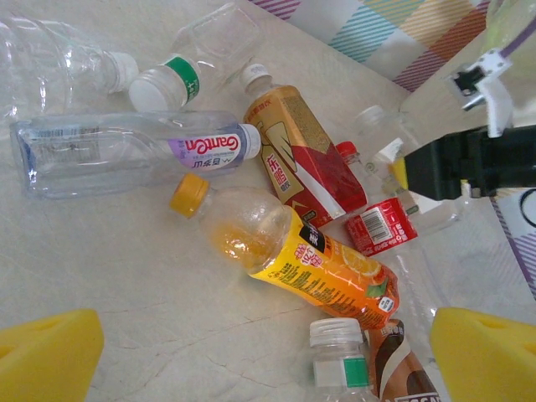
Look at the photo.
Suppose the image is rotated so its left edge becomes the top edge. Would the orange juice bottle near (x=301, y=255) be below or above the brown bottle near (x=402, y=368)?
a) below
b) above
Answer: b
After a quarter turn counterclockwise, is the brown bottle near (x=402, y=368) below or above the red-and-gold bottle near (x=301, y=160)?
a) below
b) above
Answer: b
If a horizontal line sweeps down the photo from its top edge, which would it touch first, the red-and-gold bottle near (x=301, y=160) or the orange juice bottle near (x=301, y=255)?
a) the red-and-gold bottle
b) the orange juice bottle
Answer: a
